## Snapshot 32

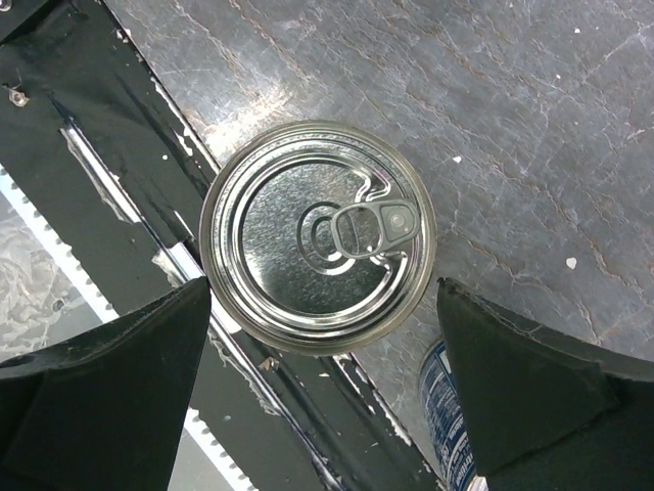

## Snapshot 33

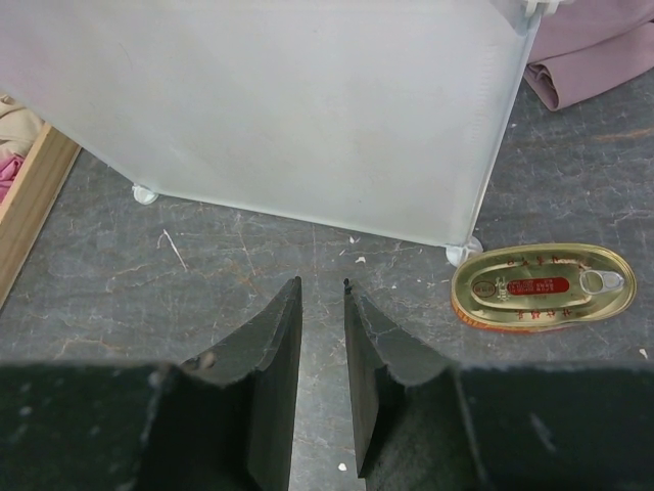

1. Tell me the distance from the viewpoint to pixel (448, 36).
about 16.3 centimetres
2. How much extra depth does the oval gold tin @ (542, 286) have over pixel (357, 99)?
about 12.7 centimetres
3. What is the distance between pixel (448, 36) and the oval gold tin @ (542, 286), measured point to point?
about 26.1 centimetres
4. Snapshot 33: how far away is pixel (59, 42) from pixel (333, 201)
about 23.1 centimetres
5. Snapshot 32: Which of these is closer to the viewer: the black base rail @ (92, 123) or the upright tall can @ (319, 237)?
the upright tall can
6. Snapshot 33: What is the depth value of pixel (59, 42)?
about 24.6 centimetres
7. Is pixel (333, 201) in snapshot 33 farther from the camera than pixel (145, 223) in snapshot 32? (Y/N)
Y
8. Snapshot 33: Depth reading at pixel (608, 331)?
about 35.9 centimetres
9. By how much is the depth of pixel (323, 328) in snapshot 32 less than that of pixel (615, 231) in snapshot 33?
23.6 centimetres
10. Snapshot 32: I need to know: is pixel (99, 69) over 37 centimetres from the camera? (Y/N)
N
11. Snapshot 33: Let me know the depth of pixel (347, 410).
about 38.7 centimetres
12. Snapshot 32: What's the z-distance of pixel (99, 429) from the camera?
about 7.7 centimetres
